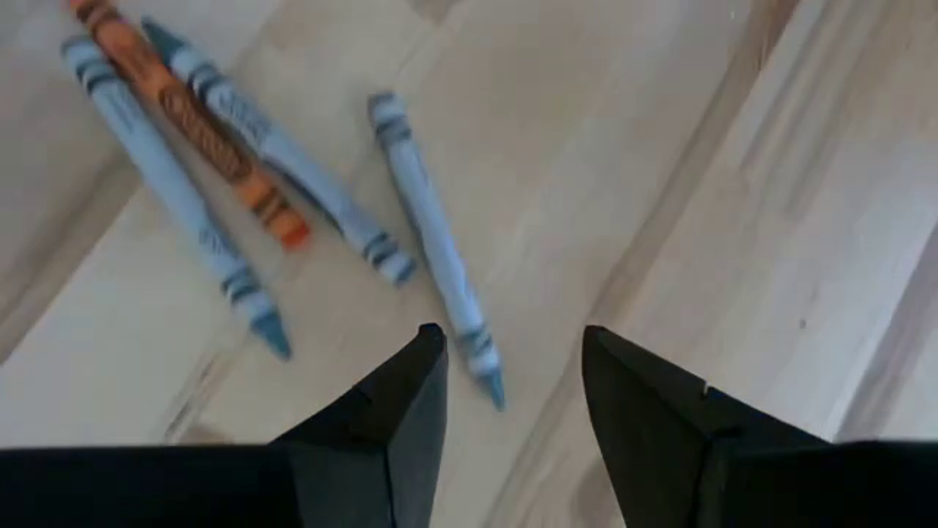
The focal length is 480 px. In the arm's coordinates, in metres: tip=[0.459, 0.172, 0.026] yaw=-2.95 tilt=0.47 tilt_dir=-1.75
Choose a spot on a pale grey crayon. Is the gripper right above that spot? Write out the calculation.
Pale grey crayon: at (232, 107)
Spot straight below the gripper: (497, 335)
Offset right in the image ≈ -0.071 m
Offset up in the image ≈ 0.059 m
Image right, in the arm's axes = (cos(yaw), sin(yaw)) = (cos(-2.95), sin(-2.95)) = (-0.982, -0.190)
Image up, in the arm's axes = (-sin(yaw), cos(yaw)) = (0.190, -0.982)
Move = offset right × image right + offset up × image up = -0.071 × (-0.982, -0.190) + 0.059 × (0.190, -0.982) = (0.081, -0.044) m
Goal = tip + move = (0.459, 0.172) + (0.081, -0.044) = (0.540, 0.128) m
Distance to move = √(0.081² + (-0.044)²) = 0.092 m
Lined up (within 0.02 m)? 0.092 ≥ 0.02, so no
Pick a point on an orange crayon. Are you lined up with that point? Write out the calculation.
Orange crayon: at (128, 50)
Spot straight below the gripper: (497, 335)
Offset right in the image ≈ -0.095 m
Offset up in the image ≈ 0.071 m
Image right, in the arm's axes = (cos(yaw), sin(yaw)) = (cos(-2.95), sin(-2.95)) = (-0.982, -0.190)
Image up, in the arm's axes = (-sin(yaw), cos(yaw)) = (0.190, -0.982)
Move = offset right × image right + offset up × image up = -0.095 × (-0.982, -0.190) + 0.071 × (0.190, -0.982) = (0.107, -0.052) m
Goal = tip + move = (0.459, 0.172) + (0.107, -0.052) = (0.566, 0.120) m
Distance to move = √(0.107² + (-0.052)²) = 0.119 m
Lined up (within 0.02 m)? 0.119 ≥ 0.02, so no
